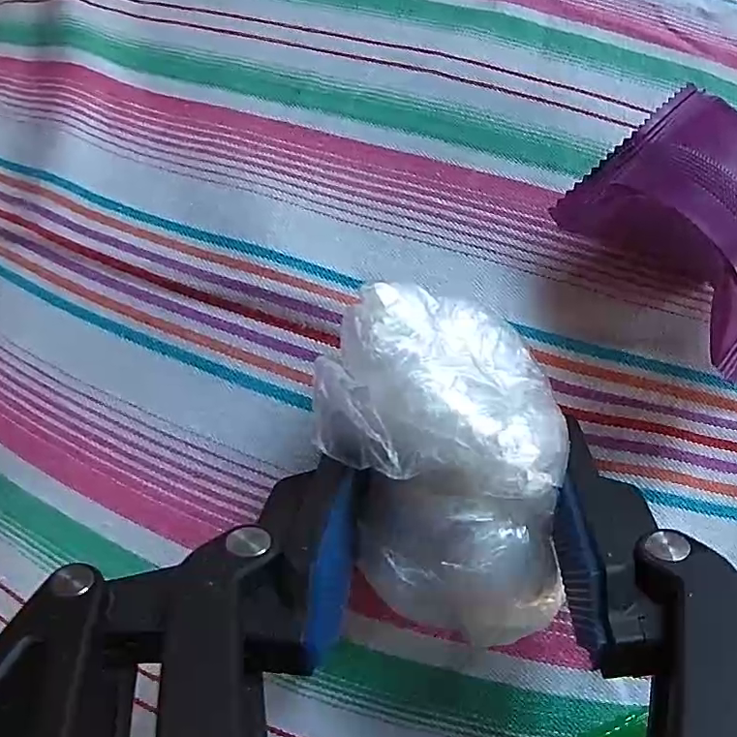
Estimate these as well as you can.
Operator: I need the width of the white plastic bag located at <435, 396>. A rough figure will do. Tell me briefly.
Robot: Probably around 3 cm.
Operator: Which is farther out, the purple snack packet located at <692, 191> or the white plastic bag located at <435, 396>? Tell me briefly.
Robot: The purple snack packet, by depth.
